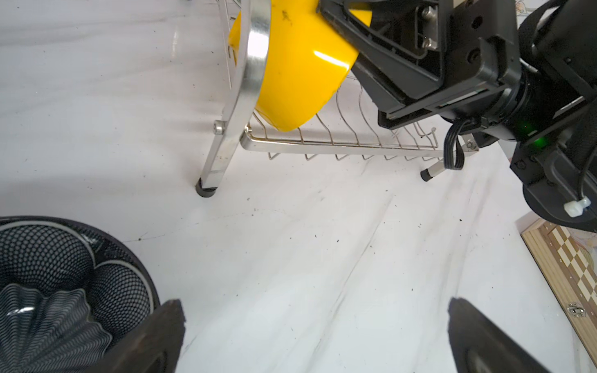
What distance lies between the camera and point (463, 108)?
0.578 ft

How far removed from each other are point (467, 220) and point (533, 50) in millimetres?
285

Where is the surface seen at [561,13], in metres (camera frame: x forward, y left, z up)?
(0.158, -0.170, 0.104)

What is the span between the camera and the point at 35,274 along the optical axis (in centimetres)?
15.5

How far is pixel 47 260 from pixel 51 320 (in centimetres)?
3.1

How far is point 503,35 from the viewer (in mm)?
134

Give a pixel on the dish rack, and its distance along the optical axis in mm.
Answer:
(258, 28), 138 mm

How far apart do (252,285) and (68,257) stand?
11.8cm

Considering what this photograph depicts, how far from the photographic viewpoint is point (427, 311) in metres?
0.301

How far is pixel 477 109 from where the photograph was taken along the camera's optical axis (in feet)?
0.584

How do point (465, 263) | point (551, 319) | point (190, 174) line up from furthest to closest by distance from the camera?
point (551, 319), point (465, 263), point (190, 174)

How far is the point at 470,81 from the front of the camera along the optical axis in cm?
13.8

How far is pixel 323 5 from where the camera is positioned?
0.143 m

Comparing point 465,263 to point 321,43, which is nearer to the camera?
point 321,43

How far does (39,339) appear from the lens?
0.158m

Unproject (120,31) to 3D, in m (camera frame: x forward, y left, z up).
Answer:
(0.257, 0.165, 0.136)

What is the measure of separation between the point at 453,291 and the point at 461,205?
13.6cm
